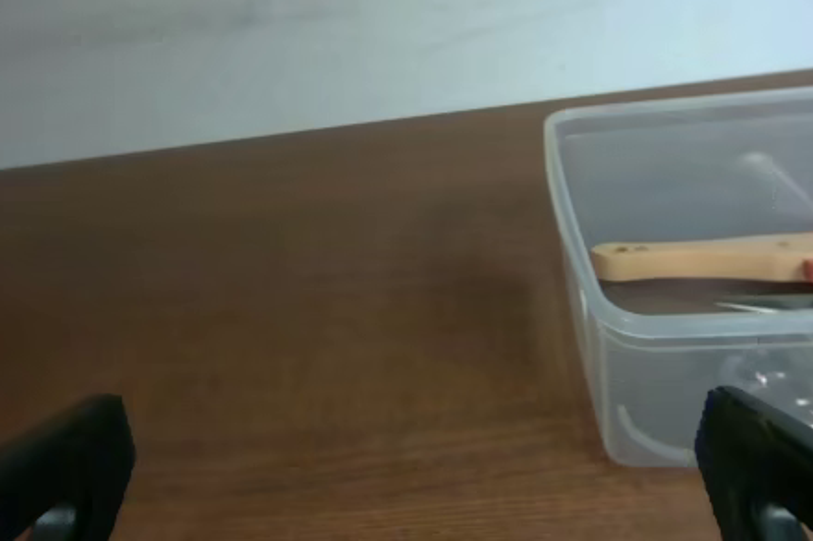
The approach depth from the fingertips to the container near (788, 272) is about 210 mm.
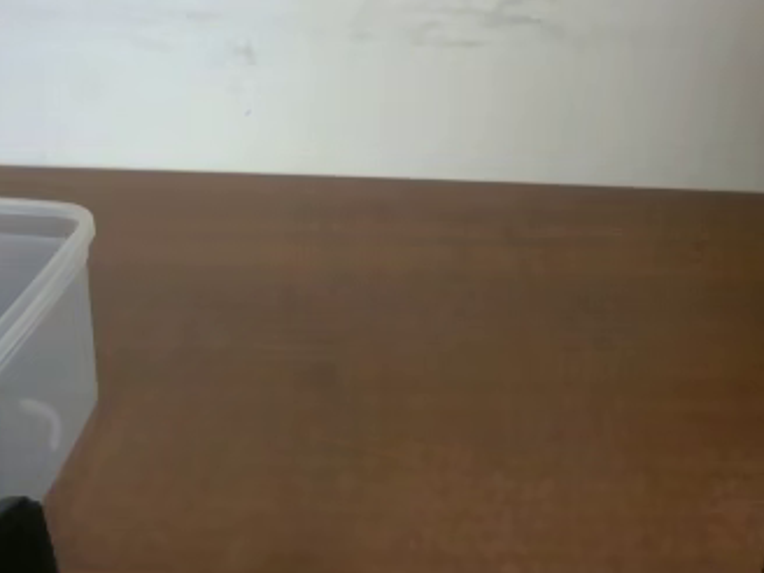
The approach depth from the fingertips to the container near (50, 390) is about 178 mm.
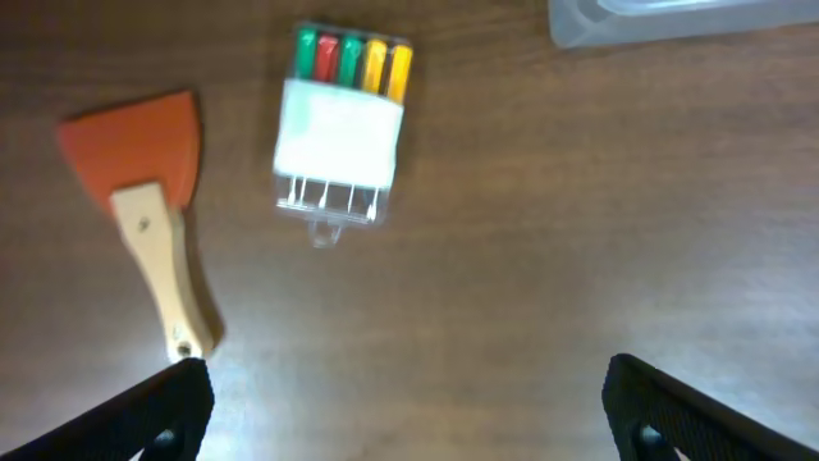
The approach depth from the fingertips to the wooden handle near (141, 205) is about 176 mm.
